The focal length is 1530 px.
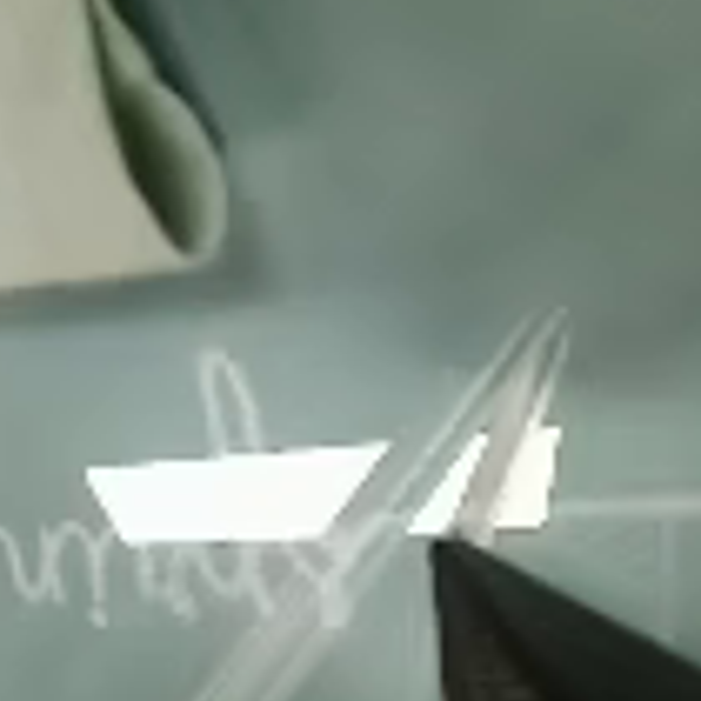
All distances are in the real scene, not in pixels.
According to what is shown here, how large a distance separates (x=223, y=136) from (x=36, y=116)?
0.104ft

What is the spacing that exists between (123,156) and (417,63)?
4.8cm

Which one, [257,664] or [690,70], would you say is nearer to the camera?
[690,70]

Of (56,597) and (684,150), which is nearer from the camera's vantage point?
(684,150)

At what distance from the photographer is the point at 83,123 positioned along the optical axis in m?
0.201

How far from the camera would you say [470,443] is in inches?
7.67

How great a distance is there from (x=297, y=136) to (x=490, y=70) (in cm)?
2.8

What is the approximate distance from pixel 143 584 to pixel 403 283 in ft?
0.277

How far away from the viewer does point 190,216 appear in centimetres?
19.9

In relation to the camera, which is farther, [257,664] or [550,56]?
[257,664]

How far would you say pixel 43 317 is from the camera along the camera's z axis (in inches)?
8.84

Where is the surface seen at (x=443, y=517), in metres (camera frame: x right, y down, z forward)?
(0.012, 0.022, 0.204)

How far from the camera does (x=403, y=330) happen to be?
0.190m

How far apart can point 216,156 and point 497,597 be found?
63 mm

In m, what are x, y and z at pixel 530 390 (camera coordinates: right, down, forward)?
(0.021, 0.005, 0.186)

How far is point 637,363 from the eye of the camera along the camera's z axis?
0.574ft

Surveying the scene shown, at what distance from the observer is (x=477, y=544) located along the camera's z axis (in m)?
0.200

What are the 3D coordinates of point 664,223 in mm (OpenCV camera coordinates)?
(32, -13, 165)

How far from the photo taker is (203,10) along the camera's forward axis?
180mm

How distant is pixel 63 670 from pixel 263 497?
7.4cm

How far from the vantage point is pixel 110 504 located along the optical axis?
0.784ft
